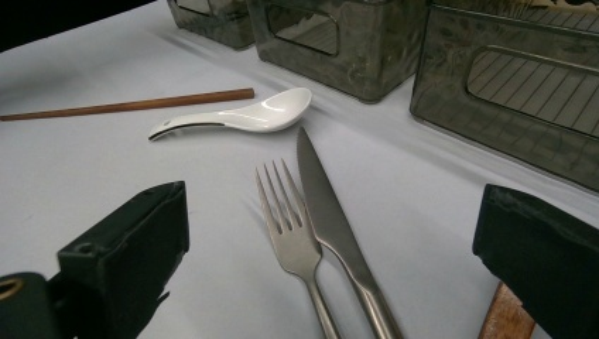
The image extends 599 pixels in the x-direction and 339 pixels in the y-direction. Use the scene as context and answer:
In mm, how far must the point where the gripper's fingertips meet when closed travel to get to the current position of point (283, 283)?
64

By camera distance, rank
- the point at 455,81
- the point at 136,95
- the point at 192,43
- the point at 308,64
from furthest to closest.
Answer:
the point at 192,43 → the point at 136,95 → the point at 308,64 → the point at 455,81

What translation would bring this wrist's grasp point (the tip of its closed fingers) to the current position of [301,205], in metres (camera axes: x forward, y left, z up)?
(0.067, 0.007, -0.014)

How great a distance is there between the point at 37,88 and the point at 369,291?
0.412 metres

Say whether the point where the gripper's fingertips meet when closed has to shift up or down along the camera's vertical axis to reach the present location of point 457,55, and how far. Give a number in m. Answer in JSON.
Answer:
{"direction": "up", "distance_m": 0.072}

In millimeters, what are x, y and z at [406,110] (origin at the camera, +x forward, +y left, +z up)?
(229, -80, 44)

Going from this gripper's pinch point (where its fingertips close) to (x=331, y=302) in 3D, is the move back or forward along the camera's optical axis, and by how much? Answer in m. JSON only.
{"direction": "forward", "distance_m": 0.028}

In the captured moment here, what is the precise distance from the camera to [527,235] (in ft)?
0.229

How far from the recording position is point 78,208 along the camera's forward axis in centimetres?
20.4

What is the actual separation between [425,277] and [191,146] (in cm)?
18.1

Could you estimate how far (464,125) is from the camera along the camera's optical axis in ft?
0.642

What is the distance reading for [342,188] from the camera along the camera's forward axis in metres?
0.186

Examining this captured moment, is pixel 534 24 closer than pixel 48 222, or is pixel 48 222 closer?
pixel 534 24

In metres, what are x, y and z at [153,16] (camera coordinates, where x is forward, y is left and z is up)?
(0.465, 0.222, 0.234)

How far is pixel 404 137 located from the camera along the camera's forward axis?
21.0cm

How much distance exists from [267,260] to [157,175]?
11.0cm

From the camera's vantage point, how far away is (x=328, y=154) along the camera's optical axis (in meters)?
0.208

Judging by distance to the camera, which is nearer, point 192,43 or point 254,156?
point 254,156

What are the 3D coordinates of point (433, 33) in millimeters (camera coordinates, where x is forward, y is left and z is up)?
(176, -77, 79)

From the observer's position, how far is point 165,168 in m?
0.219

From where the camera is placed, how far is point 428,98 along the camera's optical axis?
0.668 ft

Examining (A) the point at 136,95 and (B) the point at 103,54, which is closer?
(A) the point at 136,95

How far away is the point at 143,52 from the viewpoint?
373 mm

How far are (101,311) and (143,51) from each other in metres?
0.394

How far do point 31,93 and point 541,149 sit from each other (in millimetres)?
466

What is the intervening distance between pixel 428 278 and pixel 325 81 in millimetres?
177

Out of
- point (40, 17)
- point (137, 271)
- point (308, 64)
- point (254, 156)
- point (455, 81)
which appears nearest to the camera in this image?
point (137, 271)
